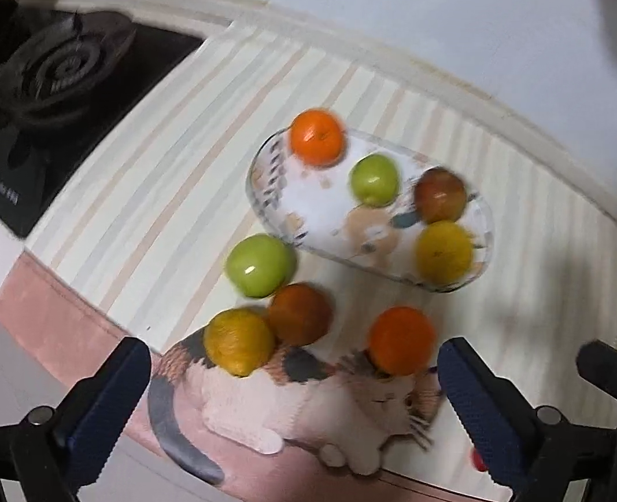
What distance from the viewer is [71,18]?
391 mm

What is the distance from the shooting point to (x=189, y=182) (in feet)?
1.23

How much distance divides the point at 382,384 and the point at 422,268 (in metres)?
0.12

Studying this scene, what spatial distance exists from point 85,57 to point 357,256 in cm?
49.3

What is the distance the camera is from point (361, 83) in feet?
1.53

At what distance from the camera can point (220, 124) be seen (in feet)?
1.34

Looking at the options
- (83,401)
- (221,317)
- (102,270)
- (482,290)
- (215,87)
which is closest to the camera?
(83,401)

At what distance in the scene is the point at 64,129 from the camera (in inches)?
14.80

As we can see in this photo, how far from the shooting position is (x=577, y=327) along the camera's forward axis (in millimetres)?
371

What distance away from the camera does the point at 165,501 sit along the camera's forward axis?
2.731 feet

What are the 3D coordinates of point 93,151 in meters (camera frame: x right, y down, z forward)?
(-0.268, -0.122, 0.373)

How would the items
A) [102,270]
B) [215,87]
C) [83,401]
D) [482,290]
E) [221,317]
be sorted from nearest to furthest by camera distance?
[83,401] → [221,317] → [102,270] → [482,290] → [215,87]

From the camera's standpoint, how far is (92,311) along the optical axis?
30.9 cm

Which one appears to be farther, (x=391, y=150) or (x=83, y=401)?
(x=391, y=150)

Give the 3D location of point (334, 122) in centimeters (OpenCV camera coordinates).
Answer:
(2.8, -13.4, 35.4)

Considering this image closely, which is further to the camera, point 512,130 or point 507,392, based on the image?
point 512,130

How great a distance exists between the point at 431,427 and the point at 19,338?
0.44 metres

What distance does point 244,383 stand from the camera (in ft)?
1.01

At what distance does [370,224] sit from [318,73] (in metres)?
0.25

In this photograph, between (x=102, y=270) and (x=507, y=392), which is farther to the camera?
(x=102, y=270)

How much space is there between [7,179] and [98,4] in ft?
1.47

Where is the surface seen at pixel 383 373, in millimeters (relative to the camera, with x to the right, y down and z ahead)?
(73, 119, 326)

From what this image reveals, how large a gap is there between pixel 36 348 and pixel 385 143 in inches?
17.85
